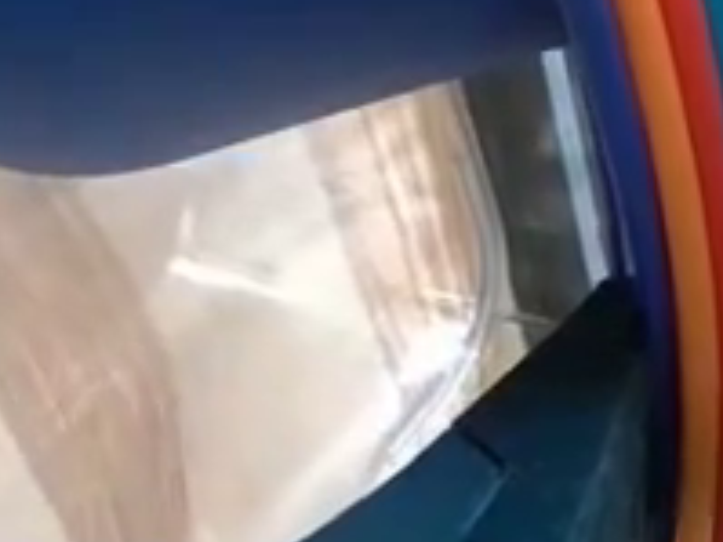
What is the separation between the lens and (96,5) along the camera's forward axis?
0.302ft

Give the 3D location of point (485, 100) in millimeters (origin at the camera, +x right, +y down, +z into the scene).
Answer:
(22, -30, 208)

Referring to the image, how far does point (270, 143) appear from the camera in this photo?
17.4 centimetres

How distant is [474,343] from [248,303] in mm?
57

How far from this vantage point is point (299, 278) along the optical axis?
18.4cm

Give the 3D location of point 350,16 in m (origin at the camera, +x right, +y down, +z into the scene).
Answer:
(-0.001, -0.019, 0.090)

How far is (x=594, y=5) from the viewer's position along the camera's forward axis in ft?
0.251

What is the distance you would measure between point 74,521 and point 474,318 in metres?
0.081

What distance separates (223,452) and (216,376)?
0.038ft

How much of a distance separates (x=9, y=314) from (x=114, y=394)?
19 mm

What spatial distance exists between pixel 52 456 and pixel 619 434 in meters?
0.099

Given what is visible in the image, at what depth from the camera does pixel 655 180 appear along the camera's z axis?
0.263ft

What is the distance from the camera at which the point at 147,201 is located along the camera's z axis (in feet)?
0.529

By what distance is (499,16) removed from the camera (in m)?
0.089

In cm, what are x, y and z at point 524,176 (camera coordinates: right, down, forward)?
(3.1, -1.8, 22.1)

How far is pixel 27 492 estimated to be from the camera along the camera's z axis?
15.9 cm

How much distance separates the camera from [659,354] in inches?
3.35

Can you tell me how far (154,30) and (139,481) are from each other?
91 millimetres
